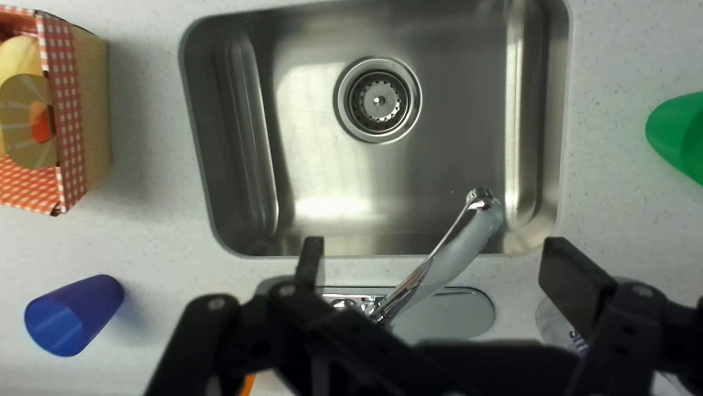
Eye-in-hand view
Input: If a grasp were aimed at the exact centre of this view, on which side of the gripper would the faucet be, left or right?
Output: right
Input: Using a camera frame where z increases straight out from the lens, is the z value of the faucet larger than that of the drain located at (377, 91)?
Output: no
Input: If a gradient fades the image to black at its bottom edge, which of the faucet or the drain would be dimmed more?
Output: the faucet
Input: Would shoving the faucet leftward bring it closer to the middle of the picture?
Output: yes
